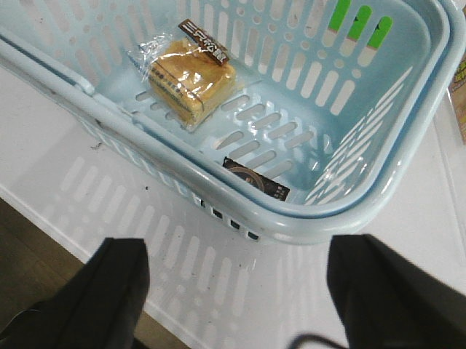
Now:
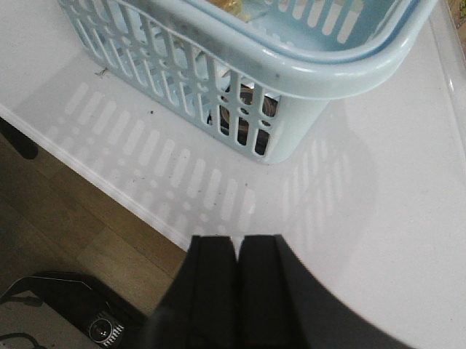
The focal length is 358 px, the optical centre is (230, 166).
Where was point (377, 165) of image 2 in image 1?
hidden
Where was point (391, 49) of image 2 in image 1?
[374, 198]
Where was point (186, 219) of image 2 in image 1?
[179, 304]
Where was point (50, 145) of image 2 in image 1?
[45, 224]
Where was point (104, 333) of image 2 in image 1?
out of view
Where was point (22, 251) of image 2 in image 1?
[23, 279]
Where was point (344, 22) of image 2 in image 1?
[336, 98]
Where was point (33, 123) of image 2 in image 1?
[29, 201]
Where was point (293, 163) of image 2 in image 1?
hidden
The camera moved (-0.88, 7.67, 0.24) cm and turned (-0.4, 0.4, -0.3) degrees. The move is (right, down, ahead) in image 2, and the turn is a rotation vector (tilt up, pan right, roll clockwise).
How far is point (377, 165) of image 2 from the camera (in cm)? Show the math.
In image 1: hidden, so can't triangulate
Estimated depth ~ 37.0 cm
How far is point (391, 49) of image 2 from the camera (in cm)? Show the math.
In image 1: (374, 198)
Lens distortion: small
With the camera's turn undone = (374, 198) rotated by (0.4, -0.4, 0.3) degrees = (371, 196)
Parallax in y = 196 - 49 = 147 px
Pixels from centre = 196 - 166 = 30 px
Depth = (focal length * move down - pixels from centre * move ahead) / parallax = (358 * 7.67 - 30 * 0.24) / 147 = (2745.86 - 7.2) / 147 = 2738.66 / 147 = 18.6 cm
